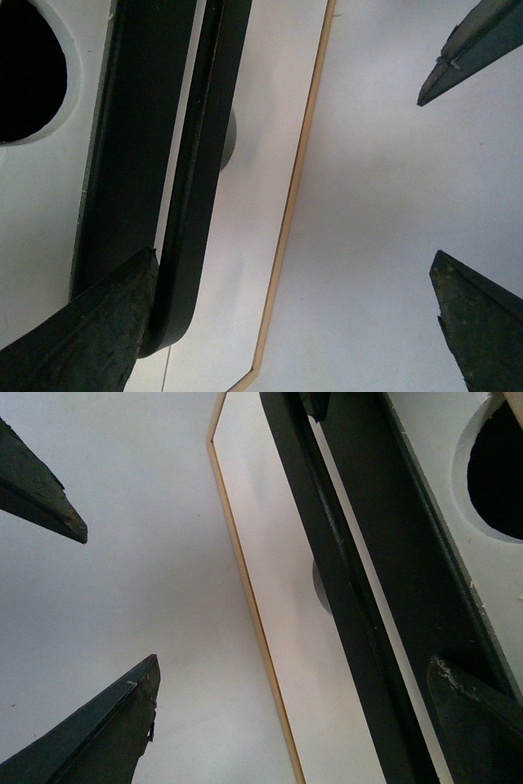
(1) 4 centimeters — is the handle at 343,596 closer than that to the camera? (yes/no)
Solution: No
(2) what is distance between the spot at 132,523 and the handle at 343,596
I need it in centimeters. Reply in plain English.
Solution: Approximately 20.1 centimeters.
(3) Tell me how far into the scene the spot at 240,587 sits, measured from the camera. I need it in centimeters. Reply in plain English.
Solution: About 25.7 centimeters.
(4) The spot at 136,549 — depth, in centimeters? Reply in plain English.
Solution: Looks like 23.9 centimeters.
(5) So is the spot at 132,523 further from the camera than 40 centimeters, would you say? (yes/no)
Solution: No
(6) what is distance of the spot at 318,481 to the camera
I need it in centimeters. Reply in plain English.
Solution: Looks like 9.5 centimeters.
